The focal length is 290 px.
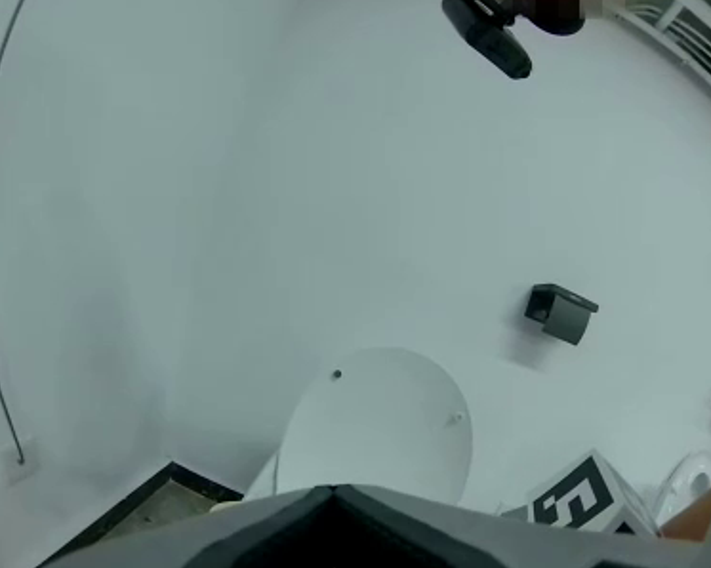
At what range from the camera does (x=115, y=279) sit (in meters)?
0.57

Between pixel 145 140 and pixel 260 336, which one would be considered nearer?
pixel 145 140

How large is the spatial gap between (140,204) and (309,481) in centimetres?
76.4

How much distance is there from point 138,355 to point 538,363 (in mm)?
1222

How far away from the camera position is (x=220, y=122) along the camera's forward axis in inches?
32.87

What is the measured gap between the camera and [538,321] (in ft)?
2.64

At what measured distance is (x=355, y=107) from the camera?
918mm

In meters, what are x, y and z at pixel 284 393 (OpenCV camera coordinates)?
(-0.229, 0.353, 0.865)

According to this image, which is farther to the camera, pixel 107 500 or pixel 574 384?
pixel 574 384

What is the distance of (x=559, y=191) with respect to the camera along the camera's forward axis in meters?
0.85

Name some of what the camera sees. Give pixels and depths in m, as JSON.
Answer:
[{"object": "black fixture", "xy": [557, 309], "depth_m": 0.732}]

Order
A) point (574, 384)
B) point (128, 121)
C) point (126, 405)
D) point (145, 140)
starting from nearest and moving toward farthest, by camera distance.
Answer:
point (128, 121) < point (145, 140) < point (126, 405) < point (574, 384)

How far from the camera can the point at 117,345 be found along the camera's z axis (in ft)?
1.95

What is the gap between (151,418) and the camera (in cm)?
74.8

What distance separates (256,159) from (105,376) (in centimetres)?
81.0

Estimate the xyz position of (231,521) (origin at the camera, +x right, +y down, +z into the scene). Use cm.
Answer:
(-3.8, 7.2, 6.4)

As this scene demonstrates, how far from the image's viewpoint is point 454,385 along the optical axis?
20.93 inches

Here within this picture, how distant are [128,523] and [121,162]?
1071mm
